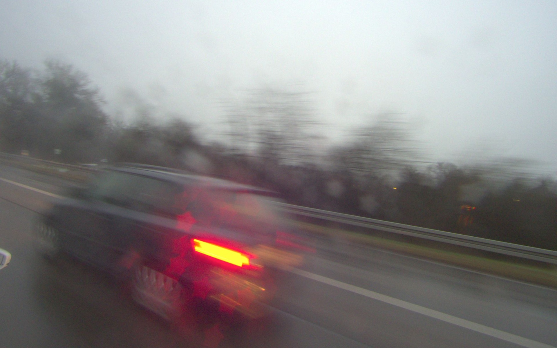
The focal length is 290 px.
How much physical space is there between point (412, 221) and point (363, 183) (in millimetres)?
3606

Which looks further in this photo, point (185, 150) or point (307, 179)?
point (185, 150)

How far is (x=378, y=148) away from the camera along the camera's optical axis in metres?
20.4

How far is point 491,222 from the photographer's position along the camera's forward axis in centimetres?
1530

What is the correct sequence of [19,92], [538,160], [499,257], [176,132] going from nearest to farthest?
[499,257], [538,160], [176,132], [19,92]

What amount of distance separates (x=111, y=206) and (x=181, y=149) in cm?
2489

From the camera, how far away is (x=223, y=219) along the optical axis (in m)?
2.55

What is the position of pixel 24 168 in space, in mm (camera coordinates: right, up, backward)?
(-22135, 1118, -24847)

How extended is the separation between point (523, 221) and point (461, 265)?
10383 millimetres

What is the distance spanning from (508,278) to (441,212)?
9787 millimetres

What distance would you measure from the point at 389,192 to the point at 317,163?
5157 millimetres

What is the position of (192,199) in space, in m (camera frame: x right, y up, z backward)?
(-0.95, -0.19, -3.13)

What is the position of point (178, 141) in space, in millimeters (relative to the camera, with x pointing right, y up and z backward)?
(-8870, 3386, -25124)

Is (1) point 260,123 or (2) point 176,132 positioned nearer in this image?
(1) point 260,123

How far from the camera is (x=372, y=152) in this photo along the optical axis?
1914 centimetres

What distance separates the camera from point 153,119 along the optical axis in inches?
1113

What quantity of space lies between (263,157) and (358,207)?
759cm

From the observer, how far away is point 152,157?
29.2 meters

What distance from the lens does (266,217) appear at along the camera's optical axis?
7.89 ft

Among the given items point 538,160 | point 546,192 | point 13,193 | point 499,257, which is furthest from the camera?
point 546,192

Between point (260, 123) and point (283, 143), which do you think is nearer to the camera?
point (260, 123)

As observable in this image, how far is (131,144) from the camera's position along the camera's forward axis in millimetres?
30949

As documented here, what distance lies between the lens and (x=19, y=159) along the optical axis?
2464cm
